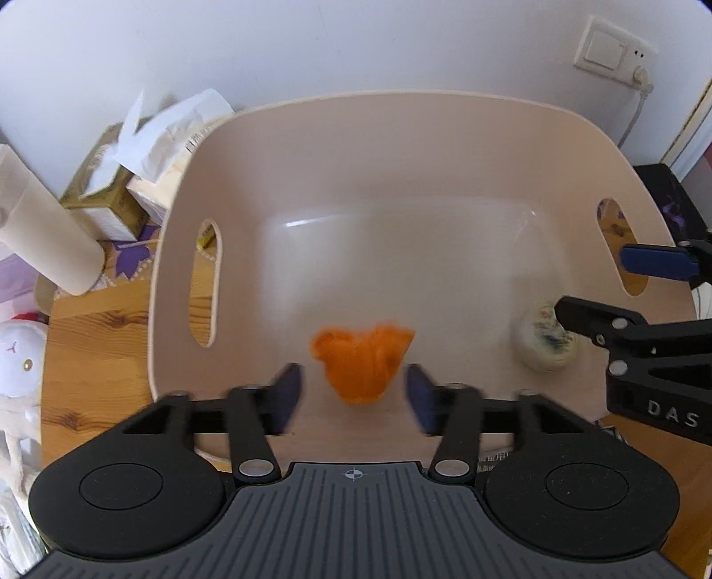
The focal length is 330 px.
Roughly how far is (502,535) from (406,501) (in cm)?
1.9

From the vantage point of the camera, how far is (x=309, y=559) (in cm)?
3.9

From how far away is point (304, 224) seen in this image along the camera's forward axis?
287 millimetres

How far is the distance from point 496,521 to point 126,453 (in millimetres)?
79

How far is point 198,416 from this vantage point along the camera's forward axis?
8.3 centimetres

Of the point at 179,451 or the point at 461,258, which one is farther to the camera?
the point at 461,258

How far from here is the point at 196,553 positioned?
3.6cm

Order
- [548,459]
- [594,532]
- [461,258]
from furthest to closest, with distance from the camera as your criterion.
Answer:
[461,258]
[548,459]
[594,532]

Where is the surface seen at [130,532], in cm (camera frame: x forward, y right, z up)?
(3.5, -4.0, -4.0)

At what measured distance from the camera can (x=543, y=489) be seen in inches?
1.96

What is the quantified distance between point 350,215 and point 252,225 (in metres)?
0.087

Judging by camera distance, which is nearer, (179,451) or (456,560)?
(456,560)

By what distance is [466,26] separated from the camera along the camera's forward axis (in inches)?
10.02

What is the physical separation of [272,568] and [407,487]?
31 millimetres

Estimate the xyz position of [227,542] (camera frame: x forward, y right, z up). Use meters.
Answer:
(0.040, -0.022, -0.040)

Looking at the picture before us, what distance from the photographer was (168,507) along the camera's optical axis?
0.044m

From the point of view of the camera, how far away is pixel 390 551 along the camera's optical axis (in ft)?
0.134
